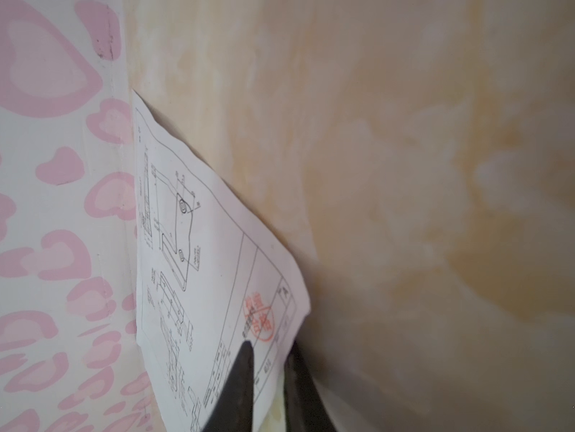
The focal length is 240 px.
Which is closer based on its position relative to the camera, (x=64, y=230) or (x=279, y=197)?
(x=279, y=197)

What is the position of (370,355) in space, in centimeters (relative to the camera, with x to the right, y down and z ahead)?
(2.5, 3.9, 7.4)

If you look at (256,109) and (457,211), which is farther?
(256,109)

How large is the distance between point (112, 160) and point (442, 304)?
11.41 inches

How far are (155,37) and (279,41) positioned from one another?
0.107 meters

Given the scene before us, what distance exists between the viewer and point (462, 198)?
0.171 feet

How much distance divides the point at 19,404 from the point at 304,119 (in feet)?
1.650

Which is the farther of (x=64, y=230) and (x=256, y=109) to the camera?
(x=64, y=230)

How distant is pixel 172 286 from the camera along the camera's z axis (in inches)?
7.57

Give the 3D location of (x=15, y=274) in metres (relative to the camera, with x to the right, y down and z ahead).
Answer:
(-0.278, 0.055, 0.226)

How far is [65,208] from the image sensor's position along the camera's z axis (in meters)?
0.228

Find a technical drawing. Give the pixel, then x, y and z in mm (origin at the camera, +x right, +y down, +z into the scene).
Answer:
(206, 262), at (-47, 25, 137)

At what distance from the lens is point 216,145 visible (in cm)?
11.2

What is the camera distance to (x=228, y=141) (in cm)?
10.5

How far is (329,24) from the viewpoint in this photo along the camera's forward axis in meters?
0.064

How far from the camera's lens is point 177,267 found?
176mm

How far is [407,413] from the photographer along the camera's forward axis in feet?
0.229

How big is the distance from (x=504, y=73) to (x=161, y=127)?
0.165 m
